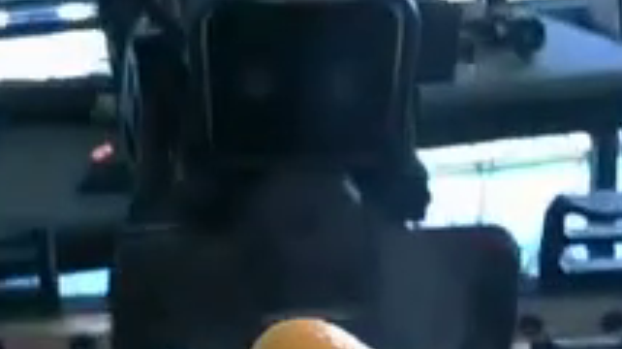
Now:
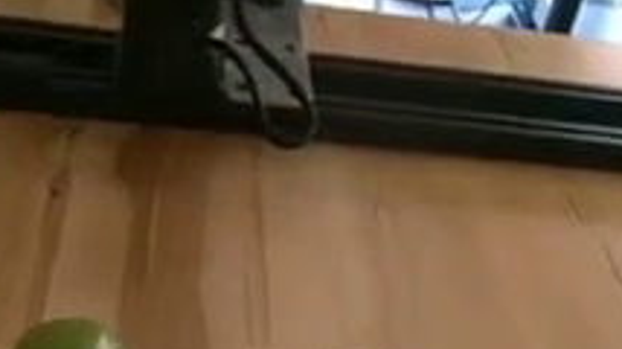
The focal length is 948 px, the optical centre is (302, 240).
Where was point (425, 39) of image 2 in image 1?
hidden
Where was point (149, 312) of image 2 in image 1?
out of view
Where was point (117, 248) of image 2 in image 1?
out of view
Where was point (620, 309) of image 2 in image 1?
out of view
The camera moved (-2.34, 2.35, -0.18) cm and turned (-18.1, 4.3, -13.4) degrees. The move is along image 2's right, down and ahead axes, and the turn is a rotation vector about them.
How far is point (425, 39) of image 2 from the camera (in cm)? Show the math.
Same point in image 1: hidden, so can't triangulate
Depth by eye ≈ 67.4 cm
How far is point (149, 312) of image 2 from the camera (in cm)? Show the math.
Same point in image 1: out of view, so can't triangulate
Depth by eye ≈ 42.6 cm
